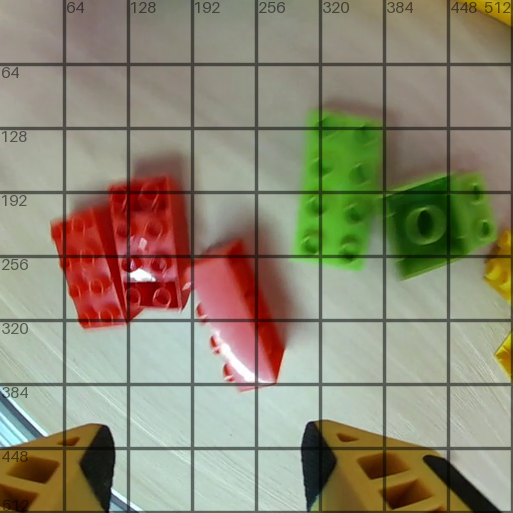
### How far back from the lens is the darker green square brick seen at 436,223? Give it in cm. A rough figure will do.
10

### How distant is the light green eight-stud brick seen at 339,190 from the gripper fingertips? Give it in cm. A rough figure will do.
10

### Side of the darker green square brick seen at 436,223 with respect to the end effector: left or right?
right

